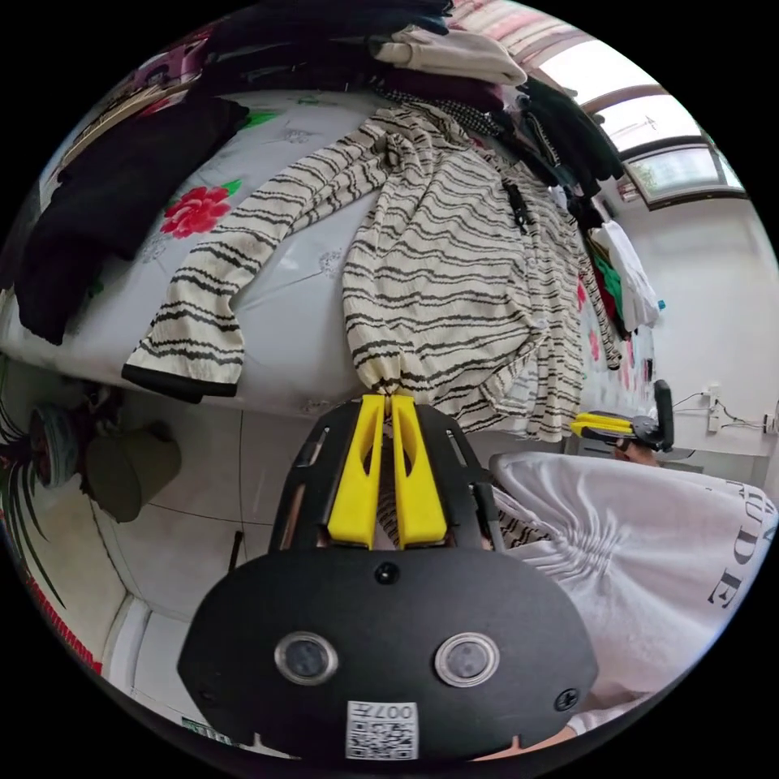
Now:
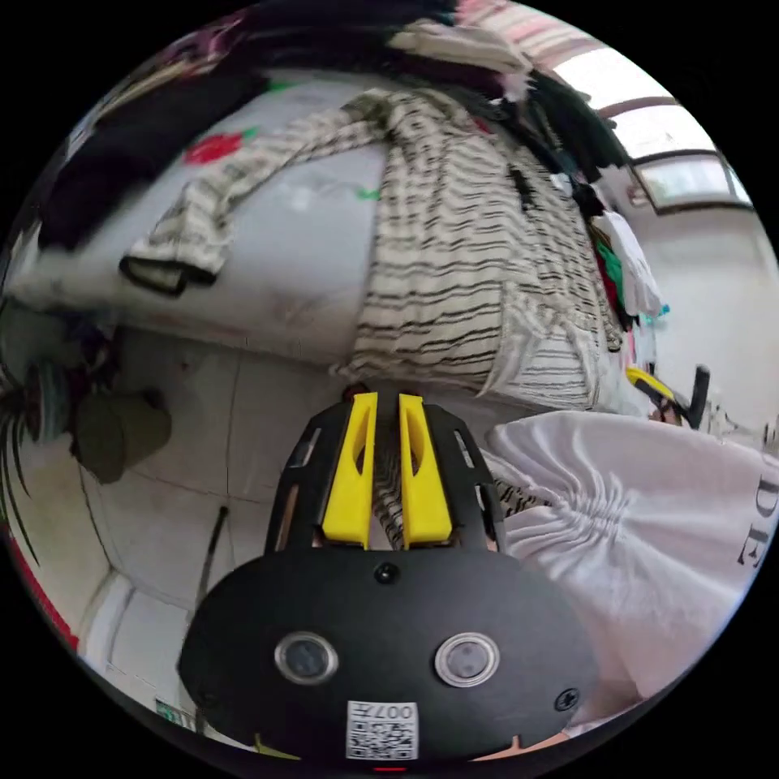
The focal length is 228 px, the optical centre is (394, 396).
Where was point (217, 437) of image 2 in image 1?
[227, 465]
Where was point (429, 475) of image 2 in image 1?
moved
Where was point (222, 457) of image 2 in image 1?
[235, 483]
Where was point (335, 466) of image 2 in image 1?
on the gripper
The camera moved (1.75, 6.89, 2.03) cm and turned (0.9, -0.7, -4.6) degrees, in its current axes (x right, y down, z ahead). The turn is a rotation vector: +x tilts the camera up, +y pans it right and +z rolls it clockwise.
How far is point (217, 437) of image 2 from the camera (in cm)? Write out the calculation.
Match in image 1: (227, 465)
Lens distortion: too large to triangulate
Depth ≈ 71.8 cm
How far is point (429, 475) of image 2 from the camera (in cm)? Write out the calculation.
Match in image 1: it moved, so can't triangulate
Depth ≈ 7.8 cm
